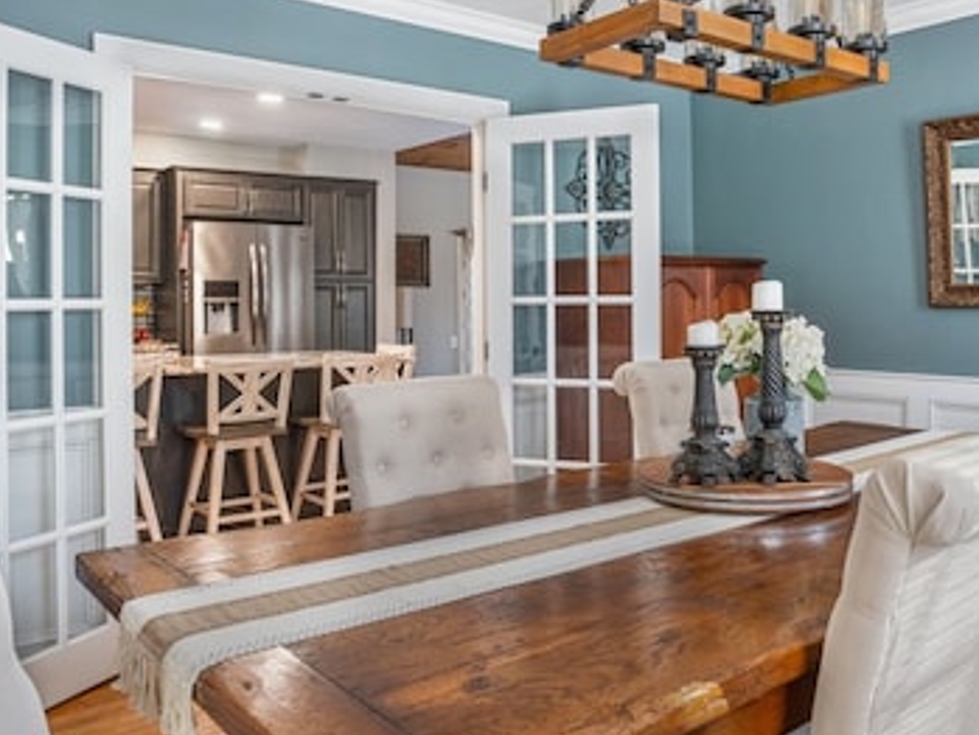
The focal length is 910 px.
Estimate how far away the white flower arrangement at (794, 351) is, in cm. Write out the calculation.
Endpoints: (718, 367), (828, 367)
Physical size ≈ 25.8 cm
Apparent size = 828 − 718 = 110 px
Distance from the camera = focal length × physical size / apparent size = 910 × 25.8 / 110 = 213.4 cm
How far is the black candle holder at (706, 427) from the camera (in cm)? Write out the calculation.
Endpoints: (716, 347), (697, 487)
Physical size ≈ 31.9 cm
Apparent size = √((716 − 697)² + (487 − 347)²) = 141 px
Distance from the camera = focal length × physical size / apparent size = 910 × 31.9 / 141 = 205.9 cm
